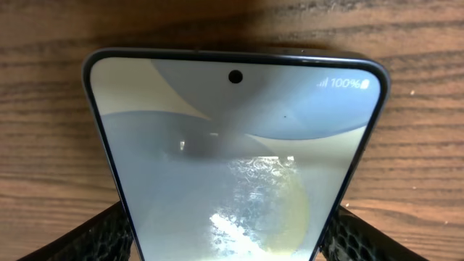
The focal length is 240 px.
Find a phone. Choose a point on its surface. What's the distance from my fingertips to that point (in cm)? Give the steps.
Where the fingertips would meet: at (230, 214), depth ~ 9.5 cm
Phone: at (235, 129), depth ~ 6.7 cm
Forward = object depth - fingertip depth = 6.7 - 9.5 = -2.8 cm
Right of the fingertips ~ 0.2 cm
Down from the fingertips ~ -3.4 cm
Straight-line distance = sqrt(forward**2 + right**2 + down**2) = sqrt((-2.8)**2 + 0.2**2 + (-3.4)**2) = 4.4 cm
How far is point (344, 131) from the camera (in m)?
0.066
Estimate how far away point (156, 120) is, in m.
0.066
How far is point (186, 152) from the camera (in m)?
0.071
